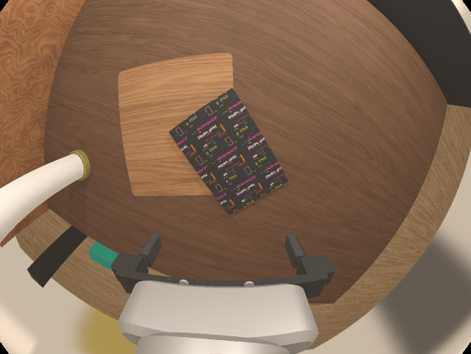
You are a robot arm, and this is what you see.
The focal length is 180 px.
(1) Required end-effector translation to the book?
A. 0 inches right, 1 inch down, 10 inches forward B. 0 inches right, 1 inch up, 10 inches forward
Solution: B
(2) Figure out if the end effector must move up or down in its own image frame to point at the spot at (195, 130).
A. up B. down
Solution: A
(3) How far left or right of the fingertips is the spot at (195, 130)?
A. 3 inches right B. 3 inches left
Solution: B
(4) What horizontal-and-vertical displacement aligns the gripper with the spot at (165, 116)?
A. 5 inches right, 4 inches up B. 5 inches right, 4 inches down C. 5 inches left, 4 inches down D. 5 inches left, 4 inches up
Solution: D
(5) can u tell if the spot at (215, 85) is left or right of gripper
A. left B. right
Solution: A
